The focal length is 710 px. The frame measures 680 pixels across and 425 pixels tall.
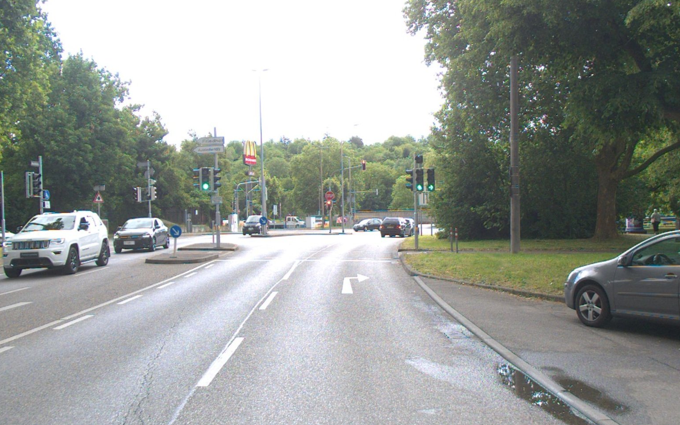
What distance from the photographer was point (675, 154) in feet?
157

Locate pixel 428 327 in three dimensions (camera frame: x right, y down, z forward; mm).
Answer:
(1336, 1668, 10771)

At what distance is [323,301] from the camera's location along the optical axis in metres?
14.0

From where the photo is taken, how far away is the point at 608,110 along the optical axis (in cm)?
1683

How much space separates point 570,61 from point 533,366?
14.0m

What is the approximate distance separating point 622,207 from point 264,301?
29.9 m

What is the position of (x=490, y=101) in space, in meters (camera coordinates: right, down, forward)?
(6.46, -4.51, 30.52)

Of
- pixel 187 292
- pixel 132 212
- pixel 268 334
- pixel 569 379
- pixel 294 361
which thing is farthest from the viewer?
pixel 132 212

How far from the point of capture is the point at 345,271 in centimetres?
2114

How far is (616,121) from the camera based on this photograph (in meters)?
17.8

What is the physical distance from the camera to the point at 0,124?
3827cm

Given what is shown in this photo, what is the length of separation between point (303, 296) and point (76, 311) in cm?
447

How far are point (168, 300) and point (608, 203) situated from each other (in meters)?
25.7

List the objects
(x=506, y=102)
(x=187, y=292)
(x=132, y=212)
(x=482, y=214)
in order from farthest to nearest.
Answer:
(x=132, y=212) → (x=482, y=214) → (x=506, y=102) → (x=187, y=292)

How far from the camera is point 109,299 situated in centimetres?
1420

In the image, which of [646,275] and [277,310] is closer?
[646,275]

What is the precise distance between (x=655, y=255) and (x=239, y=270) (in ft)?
45.9

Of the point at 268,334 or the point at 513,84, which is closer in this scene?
the point at 268,334

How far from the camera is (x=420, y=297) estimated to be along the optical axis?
1453 centimetres

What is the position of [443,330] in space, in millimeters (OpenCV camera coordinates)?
(1541, 1675, 10580)

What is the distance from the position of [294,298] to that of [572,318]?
18.2 ft

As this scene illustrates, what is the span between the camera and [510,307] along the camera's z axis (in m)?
12.6

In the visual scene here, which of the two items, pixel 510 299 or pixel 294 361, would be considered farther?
pixel 510 299
